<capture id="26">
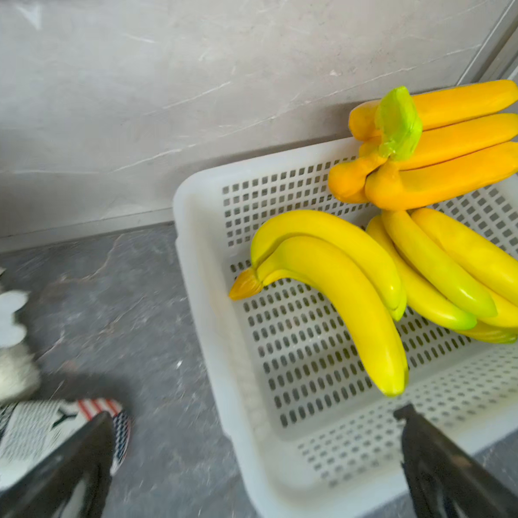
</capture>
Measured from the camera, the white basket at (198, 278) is nine inches away.
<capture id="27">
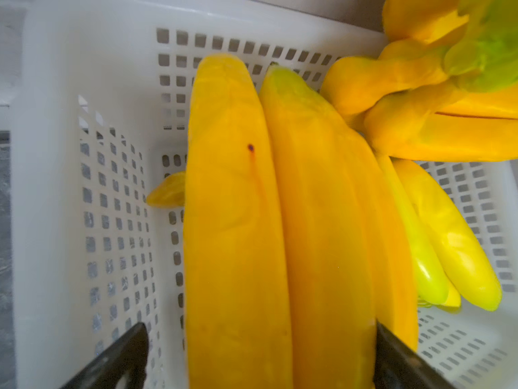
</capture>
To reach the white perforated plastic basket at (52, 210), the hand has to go left.
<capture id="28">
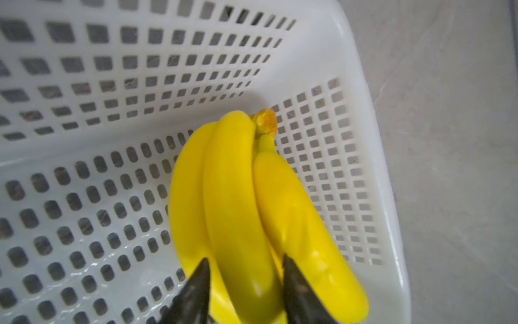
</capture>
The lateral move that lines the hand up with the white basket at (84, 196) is four inches left.
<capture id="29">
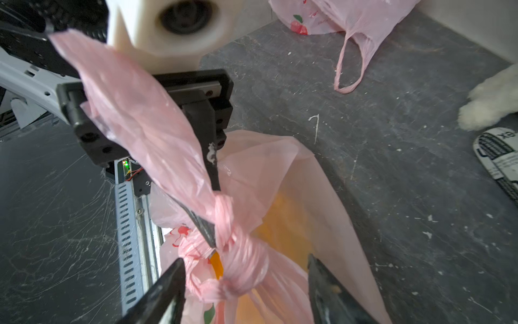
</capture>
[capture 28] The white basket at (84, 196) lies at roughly four inches from the camera.
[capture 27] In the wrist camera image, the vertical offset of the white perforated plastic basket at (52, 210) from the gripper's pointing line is two inches up.
